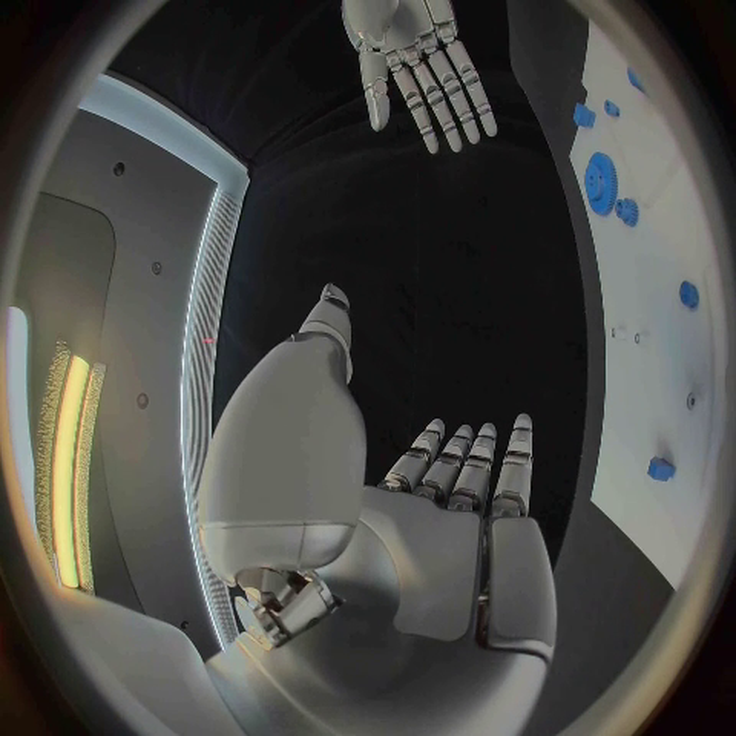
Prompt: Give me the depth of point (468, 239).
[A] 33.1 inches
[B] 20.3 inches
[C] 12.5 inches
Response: [B]

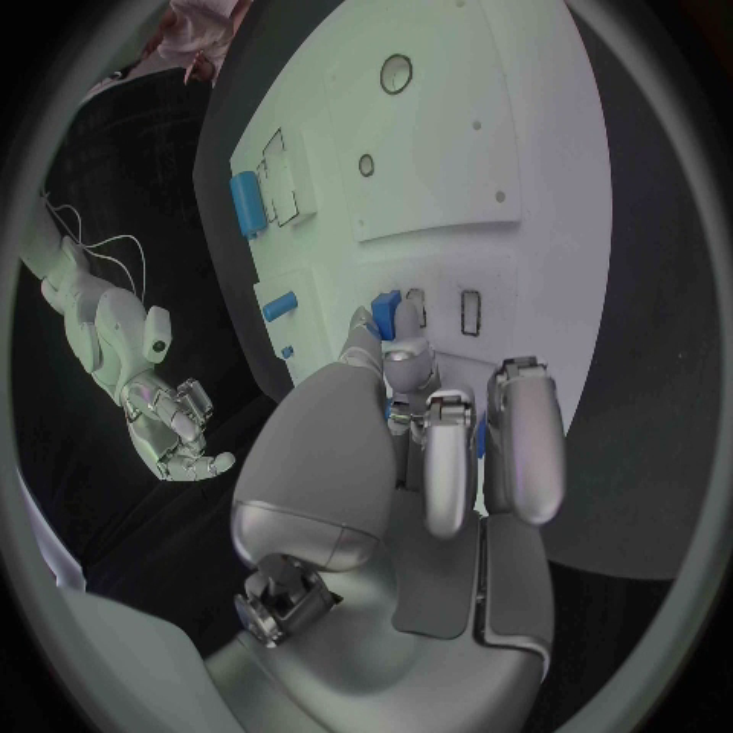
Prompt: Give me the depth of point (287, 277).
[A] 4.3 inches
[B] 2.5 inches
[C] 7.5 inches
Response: [C]

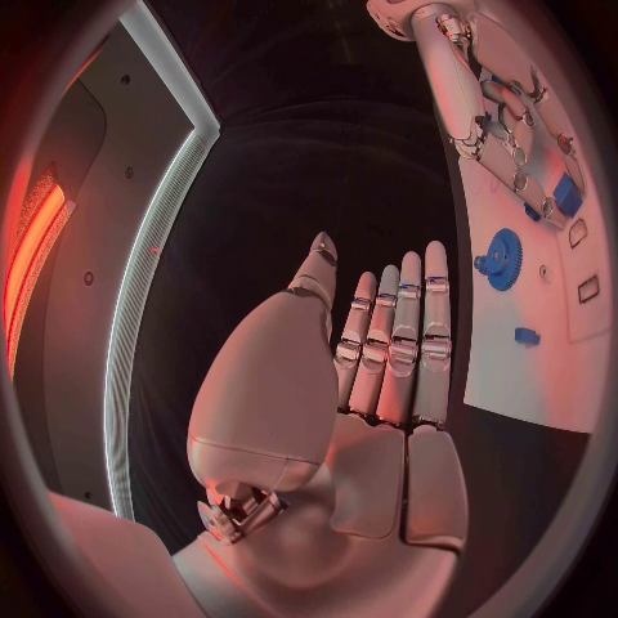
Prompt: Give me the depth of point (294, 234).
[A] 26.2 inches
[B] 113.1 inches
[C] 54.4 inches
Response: [A]

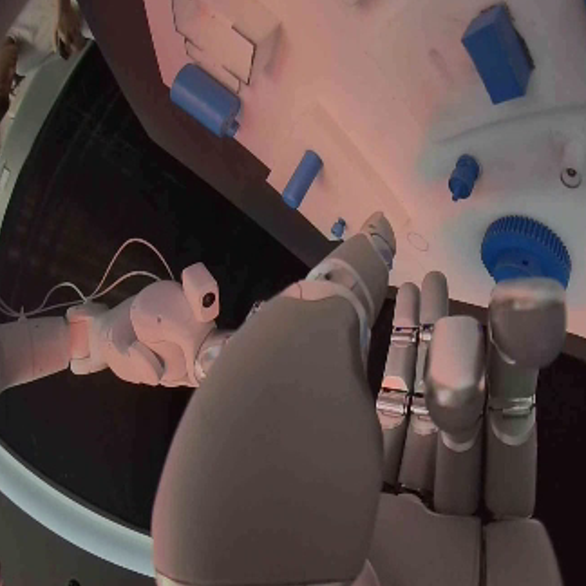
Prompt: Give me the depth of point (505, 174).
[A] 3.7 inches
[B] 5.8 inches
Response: [A]

